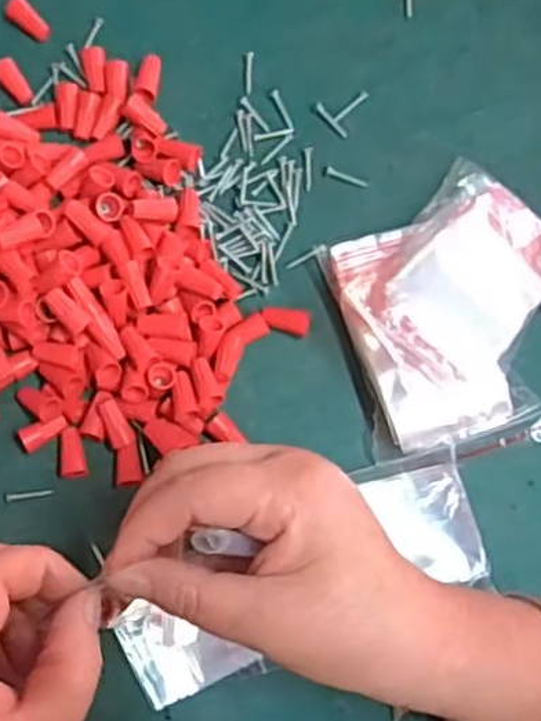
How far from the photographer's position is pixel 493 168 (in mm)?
409

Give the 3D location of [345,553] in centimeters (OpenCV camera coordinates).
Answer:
(2.4, 6.4, 26.7)

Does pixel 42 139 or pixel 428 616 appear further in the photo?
pixel 42 139

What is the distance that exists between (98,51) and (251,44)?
0.08 meters

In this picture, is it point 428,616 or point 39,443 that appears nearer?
point 428,616

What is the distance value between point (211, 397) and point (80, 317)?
0.225 ft

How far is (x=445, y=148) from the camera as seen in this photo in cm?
41.2

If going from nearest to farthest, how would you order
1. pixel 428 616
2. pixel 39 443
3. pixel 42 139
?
pixel 428 616 → pixel 39 443 → pixel 42 139

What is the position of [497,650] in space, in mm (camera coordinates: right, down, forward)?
(78, 101, 283)

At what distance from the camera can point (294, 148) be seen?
0.41m

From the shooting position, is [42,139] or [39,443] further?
[42,139]

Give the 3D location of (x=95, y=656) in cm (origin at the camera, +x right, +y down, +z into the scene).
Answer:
(-5.7, 9.7, 25.7)

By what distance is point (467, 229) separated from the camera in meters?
0.38

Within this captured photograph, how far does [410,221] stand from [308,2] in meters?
0.13

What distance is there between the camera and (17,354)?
37.1 cm

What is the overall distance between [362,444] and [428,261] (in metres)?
0.09

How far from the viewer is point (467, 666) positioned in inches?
10.95

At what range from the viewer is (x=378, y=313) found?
356 mm

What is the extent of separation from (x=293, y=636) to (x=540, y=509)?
6.31 inches

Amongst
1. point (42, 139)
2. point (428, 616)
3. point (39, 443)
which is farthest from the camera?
point (42, 139)

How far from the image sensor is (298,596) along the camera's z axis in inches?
10.34

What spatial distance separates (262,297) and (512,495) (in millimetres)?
145

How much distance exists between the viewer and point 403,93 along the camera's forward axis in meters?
0.42
